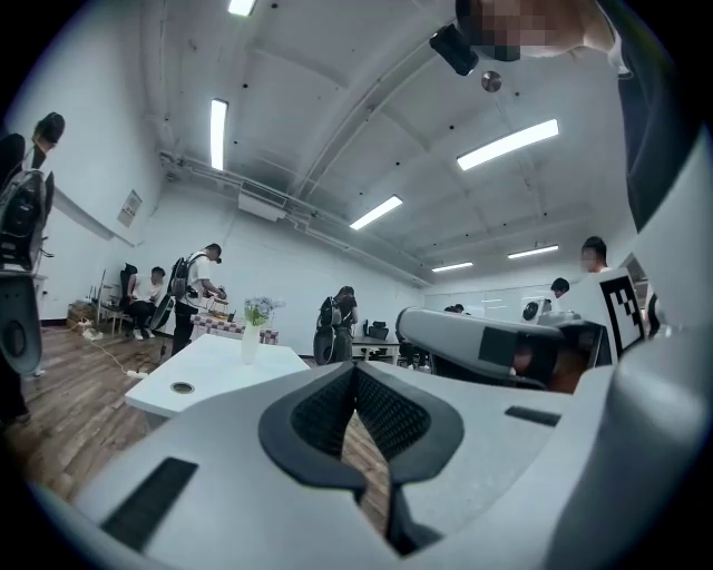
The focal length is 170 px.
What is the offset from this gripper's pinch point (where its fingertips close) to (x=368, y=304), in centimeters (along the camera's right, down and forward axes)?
(37.1, 62.1, 476.2)

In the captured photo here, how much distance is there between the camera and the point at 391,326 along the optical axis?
17.659 feet

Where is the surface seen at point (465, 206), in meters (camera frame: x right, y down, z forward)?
(2.510, -1.721, 3.250)

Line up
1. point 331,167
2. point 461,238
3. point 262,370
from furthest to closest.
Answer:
point 461,238 → point 331,167 → point 262,370

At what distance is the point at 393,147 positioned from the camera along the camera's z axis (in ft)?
7.389

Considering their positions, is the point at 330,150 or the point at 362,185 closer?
the point at 330,150

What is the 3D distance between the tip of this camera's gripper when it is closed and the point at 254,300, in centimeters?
68.0

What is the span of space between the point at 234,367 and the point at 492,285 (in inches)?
240.94

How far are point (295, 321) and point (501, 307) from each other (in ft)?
18.691

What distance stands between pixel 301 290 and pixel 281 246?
110.8cm

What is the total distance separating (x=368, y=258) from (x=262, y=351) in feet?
13.304

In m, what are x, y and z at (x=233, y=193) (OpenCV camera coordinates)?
(-2.661, -1.938, 2.940)

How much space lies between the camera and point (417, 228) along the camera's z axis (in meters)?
4.438

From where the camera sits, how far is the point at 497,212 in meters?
3.139

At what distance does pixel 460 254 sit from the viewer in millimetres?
5263

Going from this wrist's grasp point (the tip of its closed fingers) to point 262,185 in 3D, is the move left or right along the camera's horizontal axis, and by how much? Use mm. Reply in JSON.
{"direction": "left", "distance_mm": 1596}

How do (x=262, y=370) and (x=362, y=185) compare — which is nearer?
(x=262, y=370)

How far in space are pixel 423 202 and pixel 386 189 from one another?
0.917 m

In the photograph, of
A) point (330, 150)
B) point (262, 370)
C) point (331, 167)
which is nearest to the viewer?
point (262, 370)

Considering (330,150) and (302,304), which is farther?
(302,304)

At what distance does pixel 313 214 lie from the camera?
2.986 meters

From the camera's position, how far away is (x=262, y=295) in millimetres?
3308

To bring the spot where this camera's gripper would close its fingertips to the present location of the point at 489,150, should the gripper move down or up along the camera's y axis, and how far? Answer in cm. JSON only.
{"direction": "up", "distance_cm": 150.0}

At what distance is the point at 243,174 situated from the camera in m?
2.716

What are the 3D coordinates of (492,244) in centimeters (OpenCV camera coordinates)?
(423.4, -114.7, 425.2)

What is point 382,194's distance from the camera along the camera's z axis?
3.351 m

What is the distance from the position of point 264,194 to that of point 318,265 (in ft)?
6.627
